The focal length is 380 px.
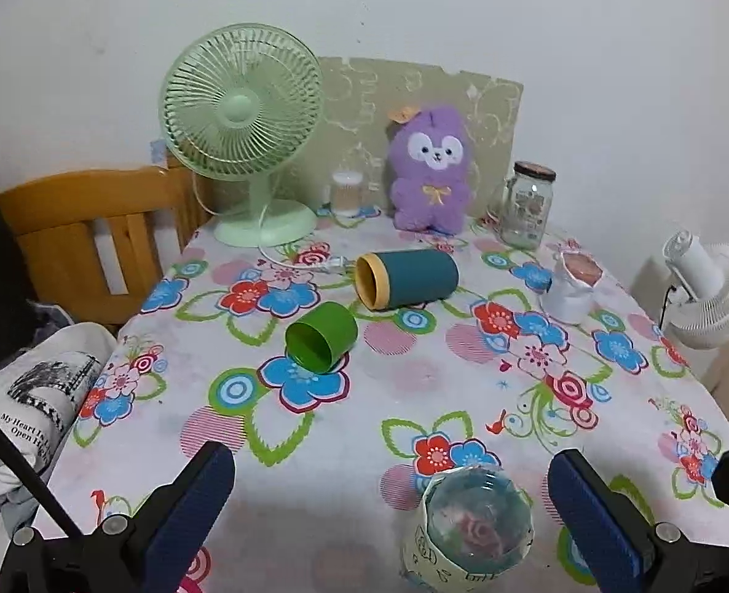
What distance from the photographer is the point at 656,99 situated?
0.567 meters

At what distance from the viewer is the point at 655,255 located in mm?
779

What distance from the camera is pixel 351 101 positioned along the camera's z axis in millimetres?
606

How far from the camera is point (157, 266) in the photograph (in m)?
0.725

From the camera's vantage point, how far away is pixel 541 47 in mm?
540

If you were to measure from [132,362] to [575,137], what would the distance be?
2.719 ft

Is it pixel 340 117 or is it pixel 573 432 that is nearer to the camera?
pixel 573 432

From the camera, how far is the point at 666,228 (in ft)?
2.416

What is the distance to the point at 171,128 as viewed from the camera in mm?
420

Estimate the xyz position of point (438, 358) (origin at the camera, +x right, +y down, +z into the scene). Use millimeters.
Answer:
(73, 61, 364)

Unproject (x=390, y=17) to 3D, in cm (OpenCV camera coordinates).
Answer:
(3.5, -48.4, 52.1)

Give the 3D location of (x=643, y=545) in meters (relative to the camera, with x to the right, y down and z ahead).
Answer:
(0.060, 0.052, 0.051)

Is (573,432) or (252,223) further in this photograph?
(252,223)

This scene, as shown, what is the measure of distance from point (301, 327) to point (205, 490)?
0.835 feet

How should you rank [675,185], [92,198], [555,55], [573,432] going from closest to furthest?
[573,432] → [555,55] → [92,198] → [675,185]

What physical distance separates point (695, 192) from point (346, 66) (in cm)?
89.9

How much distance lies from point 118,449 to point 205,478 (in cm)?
24.0

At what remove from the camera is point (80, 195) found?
23.69 inches

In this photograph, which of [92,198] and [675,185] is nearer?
[92,198]

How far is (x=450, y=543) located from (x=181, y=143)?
514mm

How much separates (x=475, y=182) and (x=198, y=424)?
2.073 feet

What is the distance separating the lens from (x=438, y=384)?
0.334 meters

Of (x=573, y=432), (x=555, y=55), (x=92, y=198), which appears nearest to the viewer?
(x=573, y=432)
